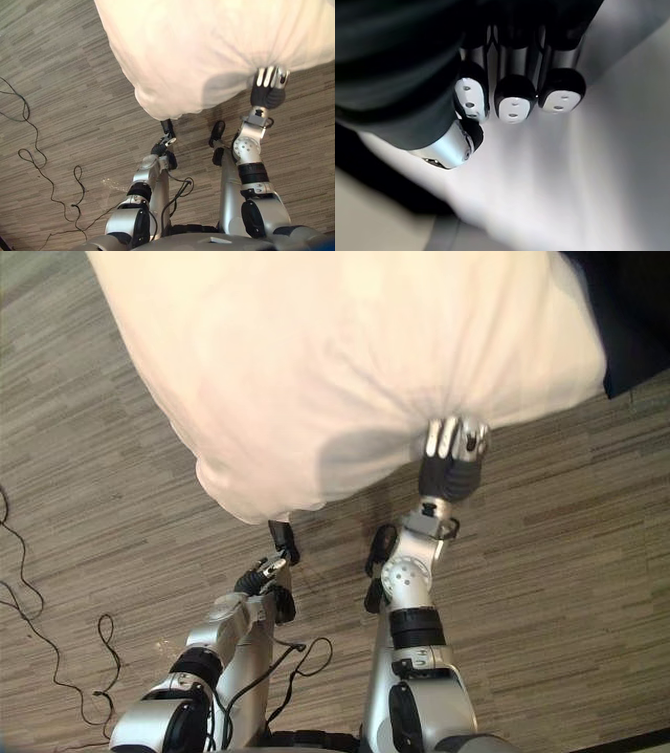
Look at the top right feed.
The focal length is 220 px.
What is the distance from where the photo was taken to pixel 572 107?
9.9 centimetres

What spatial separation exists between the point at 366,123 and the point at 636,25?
5.42 inches

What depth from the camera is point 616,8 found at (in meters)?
0.123

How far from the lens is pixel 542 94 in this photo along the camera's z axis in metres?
0.094

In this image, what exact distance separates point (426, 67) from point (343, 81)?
0.76 inches

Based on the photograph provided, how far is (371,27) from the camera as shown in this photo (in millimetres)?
46

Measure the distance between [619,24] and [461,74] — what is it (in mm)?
97

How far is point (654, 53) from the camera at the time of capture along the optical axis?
124mm

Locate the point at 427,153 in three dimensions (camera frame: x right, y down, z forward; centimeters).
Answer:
(-3.2, 1.2, 9.1)

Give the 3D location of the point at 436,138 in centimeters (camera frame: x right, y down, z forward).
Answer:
(-2.5, 0.5, 8.2)

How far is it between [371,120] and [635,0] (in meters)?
0.136

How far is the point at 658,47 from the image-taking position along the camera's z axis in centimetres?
12.2

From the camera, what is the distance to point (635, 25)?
123mm

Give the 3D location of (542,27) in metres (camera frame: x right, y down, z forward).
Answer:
(0.014, -0.036, 0.083)

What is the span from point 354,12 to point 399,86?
0.058 feet

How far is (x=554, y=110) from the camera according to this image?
0.103m

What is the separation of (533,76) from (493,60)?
3.4cm

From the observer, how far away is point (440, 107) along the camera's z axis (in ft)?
0.233
